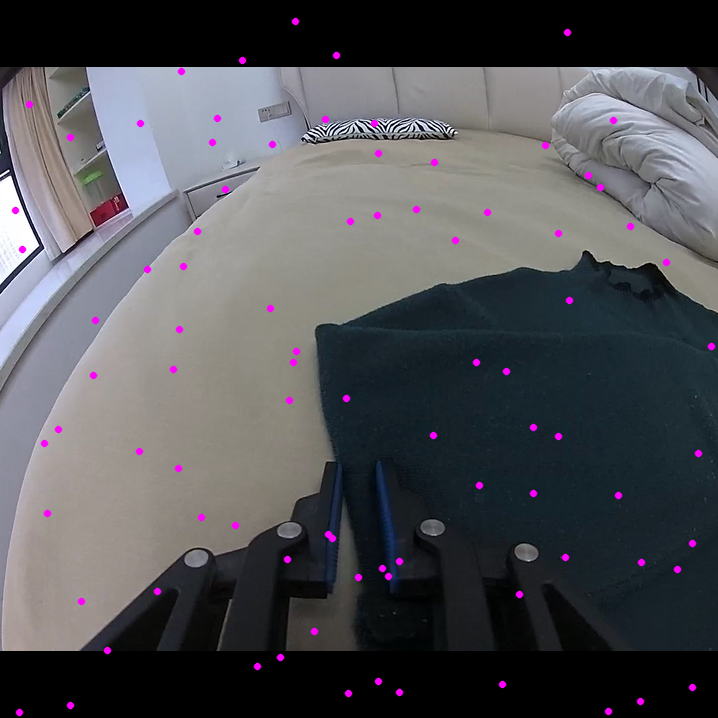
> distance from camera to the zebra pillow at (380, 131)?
About 883mm
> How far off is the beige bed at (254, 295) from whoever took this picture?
About 198mm
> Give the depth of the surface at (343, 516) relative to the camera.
About 94mm
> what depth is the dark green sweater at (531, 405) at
About 111mm
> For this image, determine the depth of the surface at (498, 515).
About 86mm
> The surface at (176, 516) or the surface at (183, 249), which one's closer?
The surface at (176, 516)
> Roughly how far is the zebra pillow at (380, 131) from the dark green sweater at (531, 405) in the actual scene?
About 1138mm
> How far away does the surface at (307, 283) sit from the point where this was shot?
About 200mm
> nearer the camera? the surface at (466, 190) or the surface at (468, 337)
The surface at (468, 337)
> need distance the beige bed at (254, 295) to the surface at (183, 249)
About 189mm
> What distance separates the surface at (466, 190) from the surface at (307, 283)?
About 277mm
